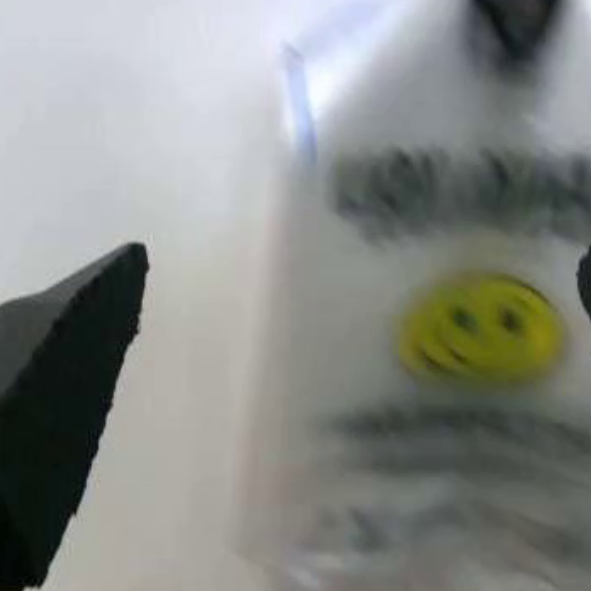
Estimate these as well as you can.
(1) The length of the yellow smiley at 484,328 is what? [m]
Solution: 0.112 m.
(2) Please report the distance between the lens and the yellow smiley at 484,328. [m]
Solution: 0.410 m.
